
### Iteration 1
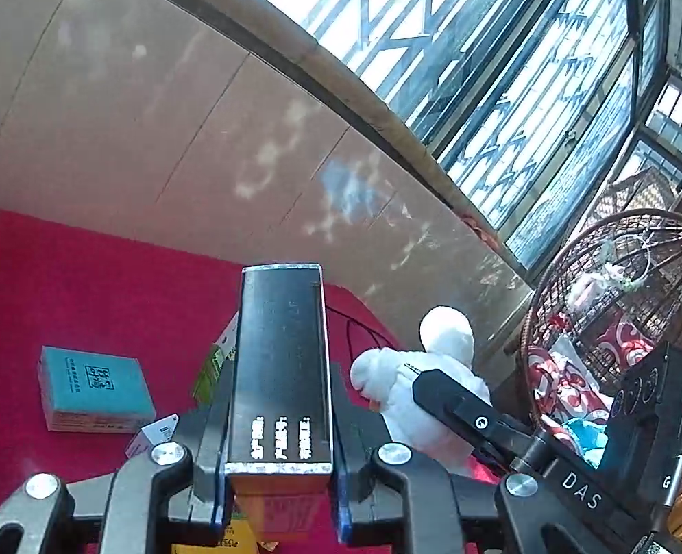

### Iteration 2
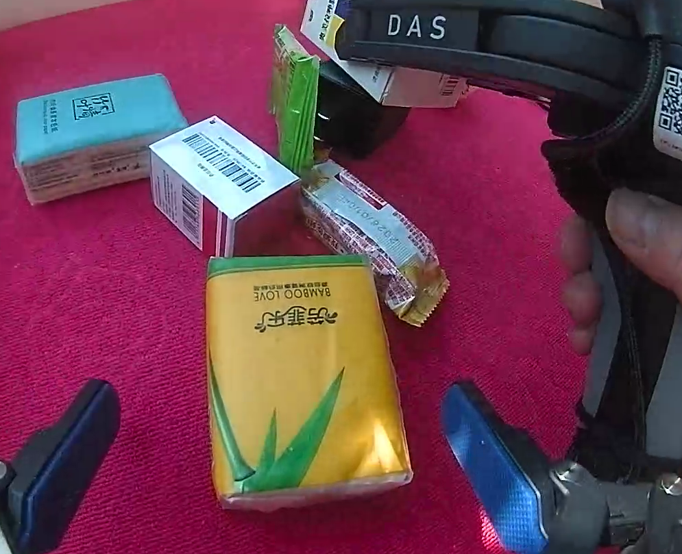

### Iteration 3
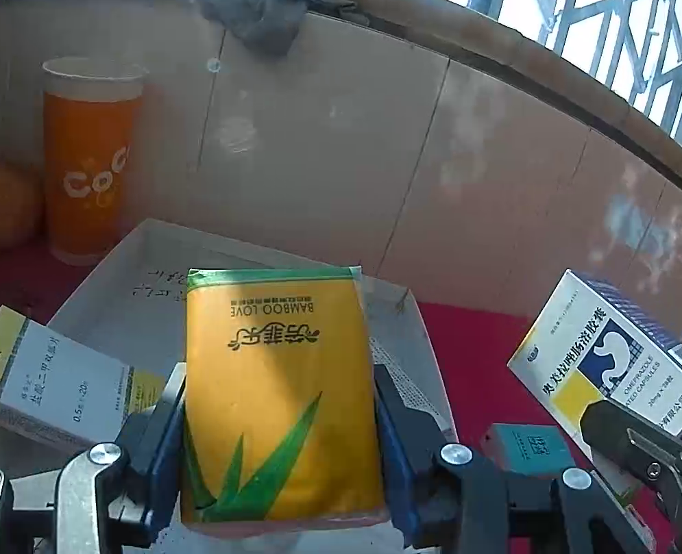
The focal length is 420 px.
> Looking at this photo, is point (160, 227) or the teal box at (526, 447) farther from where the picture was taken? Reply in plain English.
Looks like point (160, 227).
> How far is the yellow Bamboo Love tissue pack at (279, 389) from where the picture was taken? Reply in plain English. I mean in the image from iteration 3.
99 mm or so.
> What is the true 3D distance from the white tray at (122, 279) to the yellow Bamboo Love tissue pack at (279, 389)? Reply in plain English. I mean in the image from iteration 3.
About 263 mm.
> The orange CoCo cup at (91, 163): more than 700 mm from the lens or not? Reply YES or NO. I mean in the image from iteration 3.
NO.
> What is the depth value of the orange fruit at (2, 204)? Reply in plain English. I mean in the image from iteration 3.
255 mm, roughly.
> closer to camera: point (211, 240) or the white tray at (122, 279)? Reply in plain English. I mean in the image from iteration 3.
The white tray at (122, 279) is closest.
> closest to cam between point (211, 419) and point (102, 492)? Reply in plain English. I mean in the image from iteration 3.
Point (102, 492) is the nearer one.
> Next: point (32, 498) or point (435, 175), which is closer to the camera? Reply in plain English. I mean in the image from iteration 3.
Looks like point (32, 498).
